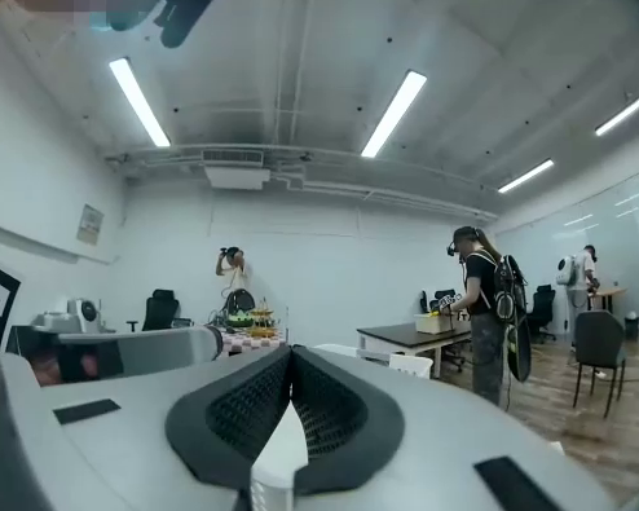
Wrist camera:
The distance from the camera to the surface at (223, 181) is 8.7 feet.
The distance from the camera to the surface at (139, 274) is 7.8 feet.
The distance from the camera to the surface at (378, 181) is 11.6 feet.
